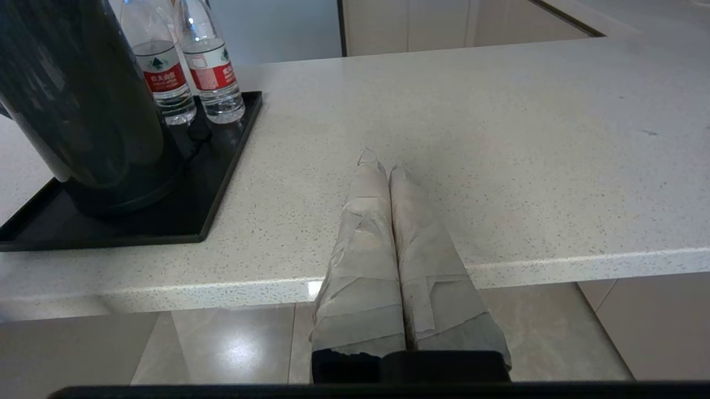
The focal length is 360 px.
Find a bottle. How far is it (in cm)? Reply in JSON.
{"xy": [203, 46], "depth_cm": 51.5}
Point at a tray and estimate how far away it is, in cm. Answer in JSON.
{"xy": [47, 226], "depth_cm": 42.1}
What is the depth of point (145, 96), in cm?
41.1
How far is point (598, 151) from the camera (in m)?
0.470
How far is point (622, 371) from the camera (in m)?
1.101
